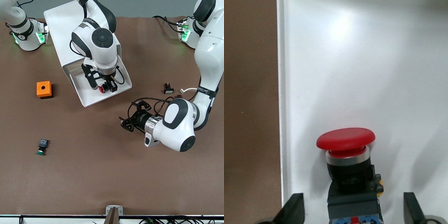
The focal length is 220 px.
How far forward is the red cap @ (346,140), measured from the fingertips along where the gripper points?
4.6cm

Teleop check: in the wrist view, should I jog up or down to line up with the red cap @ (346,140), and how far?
Up by 3.7cm

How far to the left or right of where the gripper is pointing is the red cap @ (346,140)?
Left by 0.9cm

